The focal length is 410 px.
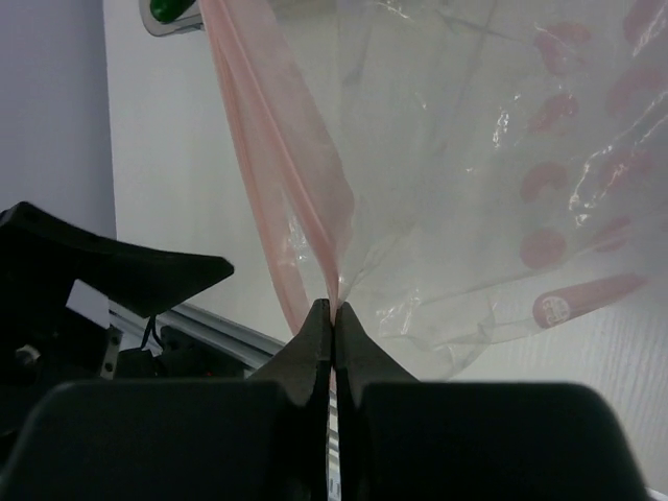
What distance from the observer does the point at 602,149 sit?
0.271 m

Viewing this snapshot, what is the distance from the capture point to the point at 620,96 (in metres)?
0.261

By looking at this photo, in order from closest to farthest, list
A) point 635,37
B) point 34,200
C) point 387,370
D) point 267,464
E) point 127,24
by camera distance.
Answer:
1. point 267,464
2. point 387,370
3. point 635,37
4. point 127,24
5. point 34,200

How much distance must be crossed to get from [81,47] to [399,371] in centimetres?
83.3

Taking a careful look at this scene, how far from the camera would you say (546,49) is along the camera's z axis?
282 mm

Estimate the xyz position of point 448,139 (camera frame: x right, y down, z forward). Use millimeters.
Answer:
(89, -93, 328)

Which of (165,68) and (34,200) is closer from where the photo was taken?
(165,68)

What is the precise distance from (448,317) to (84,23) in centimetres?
75.8

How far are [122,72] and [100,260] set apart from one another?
542mm

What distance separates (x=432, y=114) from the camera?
13.18 inches

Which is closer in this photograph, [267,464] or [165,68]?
[267,464]

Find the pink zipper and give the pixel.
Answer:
(280,177)

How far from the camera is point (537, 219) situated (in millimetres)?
300

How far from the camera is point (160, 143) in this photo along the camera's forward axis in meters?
0.603

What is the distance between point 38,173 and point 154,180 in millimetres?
217

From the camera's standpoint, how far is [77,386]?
33 millimetres

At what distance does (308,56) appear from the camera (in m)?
0.414

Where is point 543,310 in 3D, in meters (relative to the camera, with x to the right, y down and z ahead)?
(0.155, 0.042, 0.308)
